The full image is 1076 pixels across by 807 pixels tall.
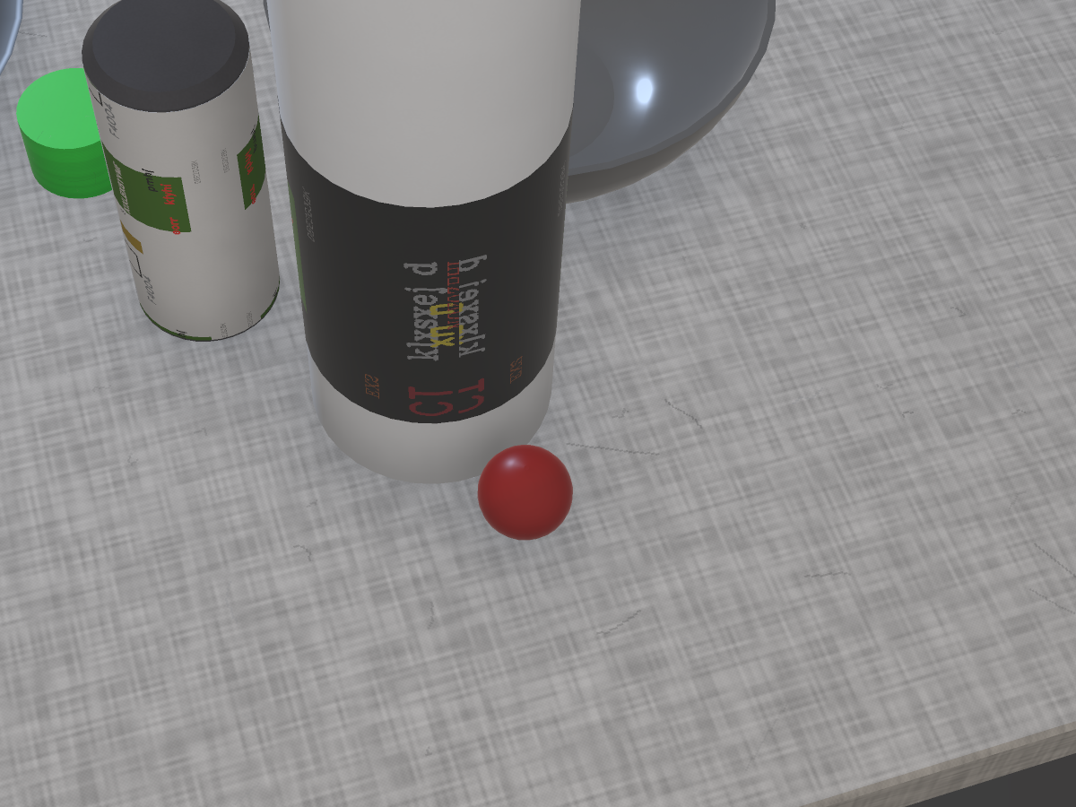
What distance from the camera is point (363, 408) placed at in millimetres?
646

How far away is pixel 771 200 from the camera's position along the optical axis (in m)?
0.752

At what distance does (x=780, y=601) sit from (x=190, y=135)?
0.251 m

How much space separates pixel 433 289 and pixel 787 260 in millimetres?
204

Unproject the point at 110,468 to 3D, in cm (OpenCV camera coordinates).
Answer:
(-15.1, 2.3, 67.5)

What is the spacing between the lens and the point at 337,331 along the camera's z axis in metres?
0.616

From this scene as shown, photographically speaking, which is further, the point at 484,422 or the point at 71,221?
the point at 71,221

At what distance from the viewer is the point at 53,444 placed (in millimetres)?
680

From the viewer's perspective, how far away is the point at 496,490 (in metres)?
0.643

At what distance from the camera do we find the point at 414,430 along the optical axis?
0.647 meters

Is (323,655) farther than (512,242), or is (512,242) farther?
(323,655)

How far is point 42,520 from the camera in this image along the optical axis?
663 millimetres

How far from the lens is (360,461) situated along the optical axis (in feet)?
2.222

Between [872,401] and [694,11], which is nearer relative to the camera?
[872,401]

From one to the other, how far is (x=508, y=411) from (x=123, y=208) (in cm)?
14.8

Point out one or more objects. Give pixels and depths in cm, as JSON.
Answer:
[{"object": "can", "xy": [186, 162], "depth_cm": 61.8}, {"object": "cylinder", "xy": [63, 135], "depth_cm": 71.9}]

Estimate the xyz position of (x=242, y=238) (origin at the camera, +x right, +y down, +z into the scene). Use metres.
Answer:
(-0.102, -0.057, 0.662)

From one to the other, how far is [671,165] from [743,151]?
3.1cm
